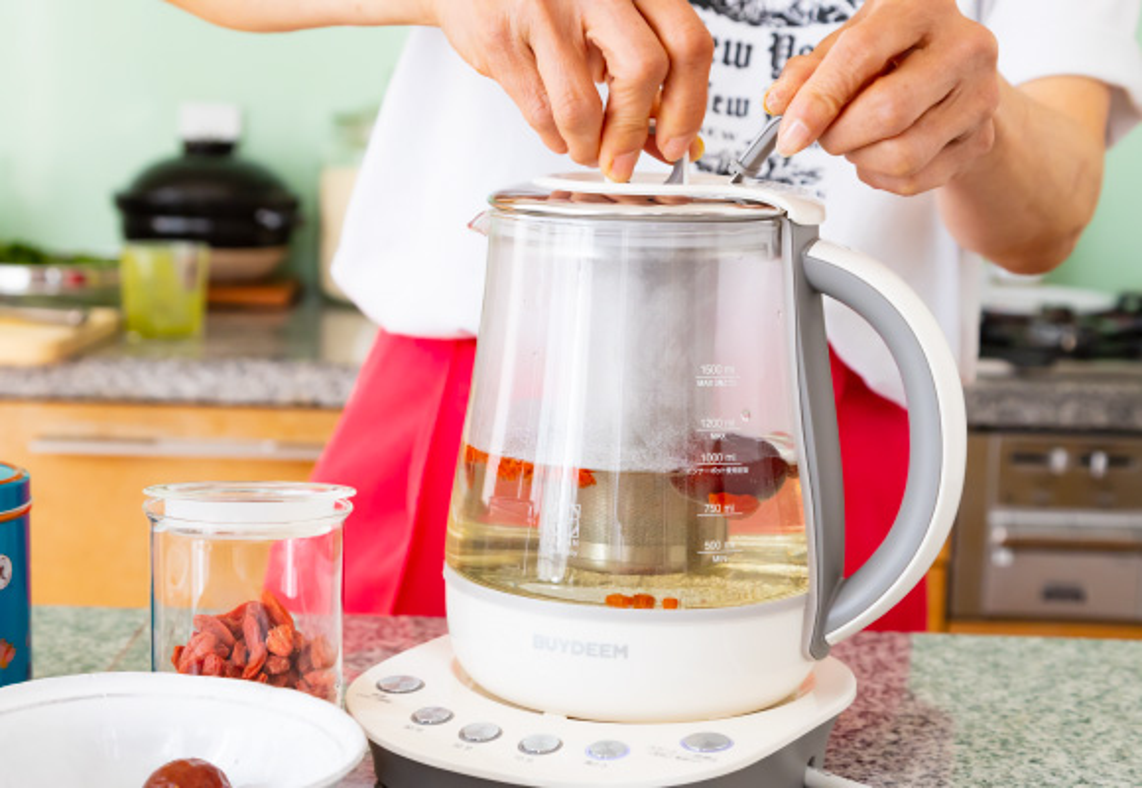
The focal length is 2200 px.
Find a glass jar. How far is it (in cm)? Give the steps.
Location: (249, 582)
Opposite edges: (197, 483), (333, 702)
Size in pixels = √((333 − 197)² + (702 − 483)²) = 258 px
True size ≈ 11.2 cm
Distance from the camera = focal length × true size / size in pixels = 2200 × 11.2 / 258 = 95.5 cm
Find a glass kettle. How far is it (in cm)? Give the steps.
Location: (674, 450)
Opposite edges: (631, 718), (721, 178)
Size in pixels = √((721 − 631)² + (718 − 178)²) = 547 px
True size ≈ 23.8 cm
Distance from the camera = focal length × true size / size in pixels = 2200 × 23.8 / 547 = 95.7 cm
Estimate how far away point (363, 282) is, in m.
1.368
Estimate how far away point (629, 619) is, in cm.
93.8
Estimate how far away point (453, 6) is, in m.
1.041
